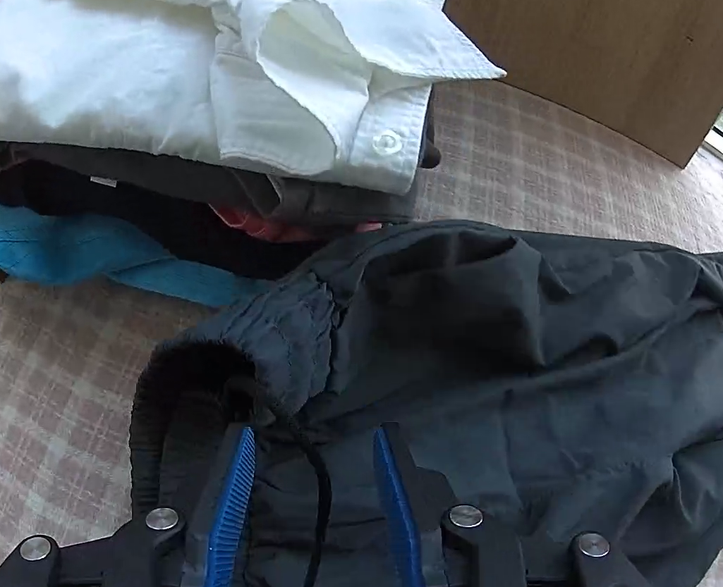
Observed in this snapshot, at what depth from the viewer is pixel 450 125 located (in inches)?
14.15

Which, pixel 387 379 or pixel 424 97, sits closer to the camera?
pixel 424 97

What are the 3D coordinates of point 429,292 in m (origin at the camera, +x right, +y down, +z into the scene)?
(0.033, 0.000, 0.206)

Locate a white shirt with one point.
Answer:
(209, 48)

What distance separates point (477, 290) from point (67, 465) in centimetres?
25.0

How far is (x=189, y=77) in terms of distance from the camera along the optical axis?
0.157 m

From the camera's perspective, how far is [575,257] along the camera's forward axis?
0.914 feet

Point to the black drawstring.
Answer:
[324,492]

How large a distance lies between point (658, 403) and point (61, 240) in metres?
0.387

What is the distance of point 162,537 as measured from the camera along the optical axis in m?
0.061

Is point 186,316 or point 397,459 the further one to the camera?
point 186,316

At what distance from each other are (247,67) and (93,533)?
0.820 ft

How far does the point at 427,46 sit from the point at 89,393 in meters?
0.262

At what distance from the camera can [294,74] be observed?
0.471 feet

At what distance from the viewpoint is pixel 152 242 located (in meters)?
0.225

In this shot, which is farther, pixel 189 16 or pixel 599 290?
pixel 599 290

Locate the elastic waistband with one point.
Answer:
(216, 358)

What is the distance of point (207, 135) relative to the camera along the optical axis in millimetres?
155

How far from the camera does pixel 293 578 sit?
0.173 m

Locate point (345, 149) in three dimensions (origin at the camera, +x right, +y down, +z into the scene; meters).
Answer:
(-0.005, -0.053, 0.153)
